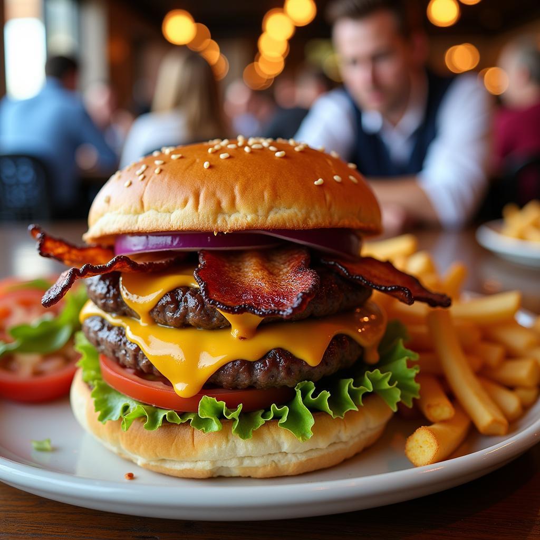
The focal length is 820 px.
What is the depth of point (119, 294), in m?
0.331
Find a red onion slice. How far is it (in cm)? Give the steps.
Position in the image: (240, 242)
Edge pixels: (114, 244), (358, 240)
Span in the image = sqrt((358 - 114)^2 + (244 - 240)^2) = 244 px
Physical span ≈ 9.8 cm
Distance from the camera = focal length * physical span / span in the image = 820 * 9.8 / 244 = 32.9 cm
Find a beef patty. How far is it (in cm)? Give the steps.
Position in the image: (207, 315)
Edge pixels: (95, 302), (369, 296)
Span in the image = sqrt((369 - 95)^2 + (302 - 296)^2) = 274 px
Physical span ≈ 10.7 cm
Distance from the camera = focal length * physical span / span in the image = 820 * 10.7 / 274 = 32.0 cm
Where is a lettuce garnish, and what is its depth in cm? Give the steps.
Position in the image: (286, 415)
Edge pixels: (96, 407), (418, 385)
Span in the image = sqrt((418 - 96)^2 + (407 - 385)^2) = 323 px
Physical span ≈ 12.4 cm
Distance from the camera = focal length * physical span / span in the image = 820 * 12.4 / 323 = 31.5 cm
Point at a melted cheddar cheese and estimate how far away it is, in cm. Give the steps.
Position in the image: (225, 347)
Edge pixels: (80, 319), (383, 333)
Span in the image = sqrt((383 - 80)^2 + (333 - 319)^2) = 303 px
Physical span ≈ 11.5 cm
Distance from the camera = focal length * physical span / span in the image = 820 * 11.5 / 303 = 31.1 cm
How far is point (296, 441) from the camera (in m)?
0.301
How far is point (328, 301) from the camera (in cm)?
32.1
